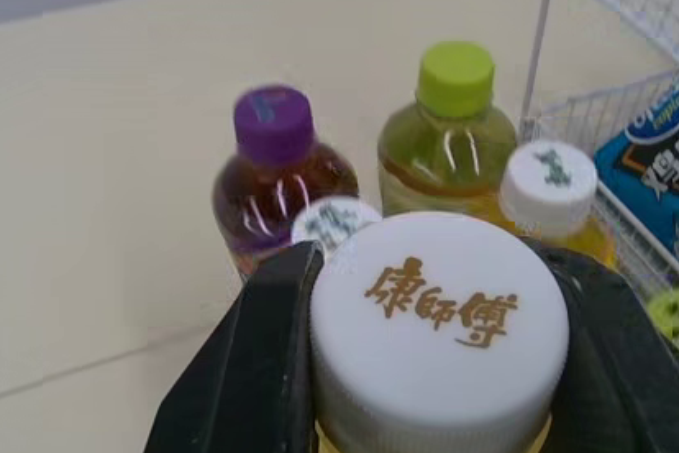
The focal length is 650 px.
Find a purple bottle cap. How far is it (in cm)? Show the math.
Position in the image: (271, 114)
Edge pixels: (268, 86), (278, 164)
Span in pixels = √((278 - 268)² + (164 - 86)²) = 79 px
True span ≈ 3.1 cm
Depth = focal length × true span / span in pixels = 650 × 3.1 / 79 = 25.5 cm
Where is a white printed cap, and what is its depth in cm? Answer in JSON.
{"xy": [330, 220], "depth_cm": 19.6}
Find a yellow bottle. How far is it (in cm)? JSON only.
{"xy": [440, 319], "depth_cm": 7.6}
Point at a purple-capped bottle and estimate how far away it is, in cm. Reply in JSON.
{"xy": [282, 169], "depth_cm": 24.1}
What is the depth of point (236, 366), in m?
0.067
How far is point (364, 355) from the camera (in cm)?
7.2
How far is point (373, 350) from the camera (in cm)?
7.3
